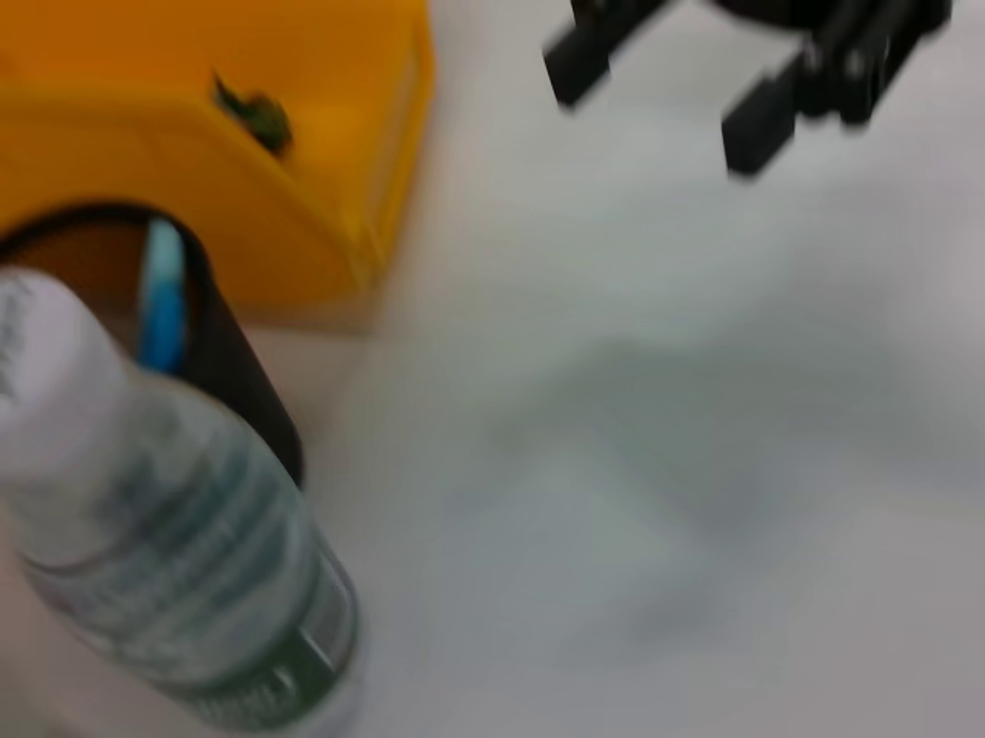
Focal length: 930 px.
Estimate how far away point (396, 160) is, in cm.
36.4
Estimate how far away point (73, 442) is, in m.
0.164
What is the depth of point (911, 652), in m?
0.278
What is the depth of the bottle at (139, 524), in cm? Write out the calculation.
Real size ≈ 5.5 cm
Edges: (66, 623), (228, 407)
Size in the image = sqrt((228 - 66)^2 + (623 - 407)^2) = 270 px
Distance from the camera = focal length * real size / size in the image = 930 * 5.5 / 270 = 18.9 cm
